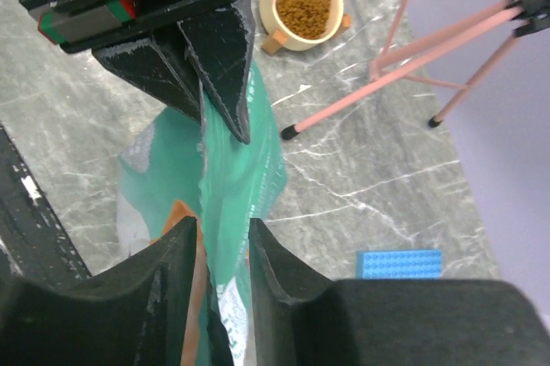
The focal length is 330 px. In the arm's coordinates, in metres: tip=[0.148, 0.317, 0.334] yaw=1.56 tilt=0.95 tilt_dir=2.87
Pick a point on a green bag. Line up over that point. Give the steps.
Green bag: at (244, 179)
Where the gripper would land: (152, 202)
Error right in the image ≈ 0.021 m
Error up in the image ≈ 0.020 m
Image right, in the arm's axes = (cos(yaw), sin(yaw)) = (cos(1.56), sin(1.56)) = (0.011, 1.000)
Image up, in the arm's axes = (-sin(yaw), cos(yaw)) = (-1.000, 0.011)
Move = error right * image right + error up * image up = 0.021 * (0.011, 1.000) + 0.020 * (-1.000, 0.011) = (-0.020, 0.021) m
New position = tip + move = (0.148, 0.317) + (-0.020, 0.021) = (0.128, 0.338) m
Length of the move = sqrt((-0.020)^2 + 0.021^2) = 0.029 m
Lined up before moving (within 0.02 m)? 0.029 >= 0.02, so no
